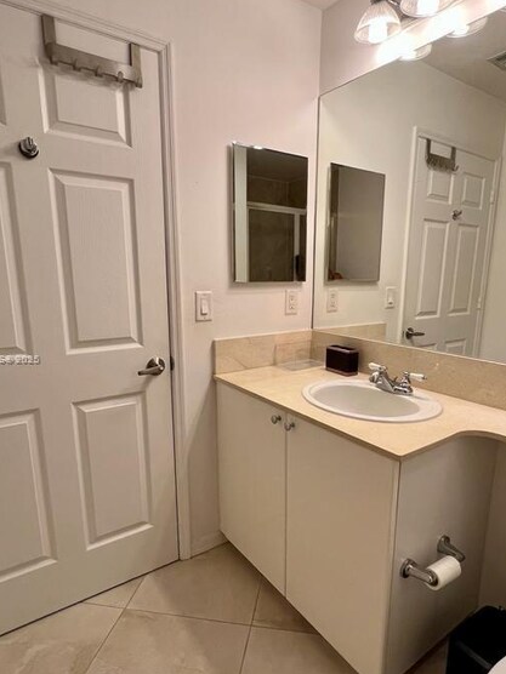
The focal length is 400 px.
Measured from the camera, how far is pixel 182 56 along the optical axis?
4.81ft

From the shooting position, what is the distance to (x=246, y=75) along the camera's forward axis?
161 centimetres

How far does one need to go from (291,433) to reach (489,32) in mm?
1381

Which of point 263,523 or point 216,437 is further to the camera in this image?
point 216,437

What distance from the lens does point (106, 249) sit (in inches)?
55.4

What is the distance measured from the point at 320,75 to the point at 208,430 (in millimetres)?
1616

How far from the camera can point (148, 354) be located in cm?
154

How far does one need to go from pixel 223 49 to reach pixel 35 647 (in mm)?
2210

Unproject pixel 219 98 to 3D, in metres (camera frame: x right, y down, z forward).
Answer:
(-0.12, -0.88, 1.56)

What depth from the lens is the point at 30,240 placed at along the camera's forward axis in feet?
4.21

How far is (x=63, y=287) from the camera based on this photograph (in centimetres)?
136

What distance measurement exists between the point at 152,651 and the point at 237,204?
164cm

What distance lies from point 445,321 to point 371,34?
3.46 ft

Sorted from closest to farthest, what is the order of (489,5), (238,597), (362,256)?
(489,5) → (238,597) → (362,256)

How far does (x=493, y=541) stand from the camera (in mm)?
1301

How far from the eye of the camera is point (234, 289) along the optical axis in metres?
1.69

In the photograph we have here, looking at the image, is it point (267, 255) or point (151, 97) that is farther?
point (267, 255)

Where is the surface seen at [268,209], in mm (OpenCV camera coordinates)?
(74, -531, 1715)

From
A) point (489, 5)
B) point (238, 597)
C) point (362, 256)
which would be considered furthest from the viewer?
point (362, 256)

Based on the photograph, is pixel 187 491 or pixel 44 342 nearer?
pixel 44 342

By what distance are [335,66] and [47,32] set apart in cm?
108

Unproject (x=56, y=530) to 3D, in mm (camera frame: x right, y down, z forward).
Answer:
(-698, 698, 1425)

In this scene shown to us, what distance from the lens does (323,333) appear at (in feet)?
6.20
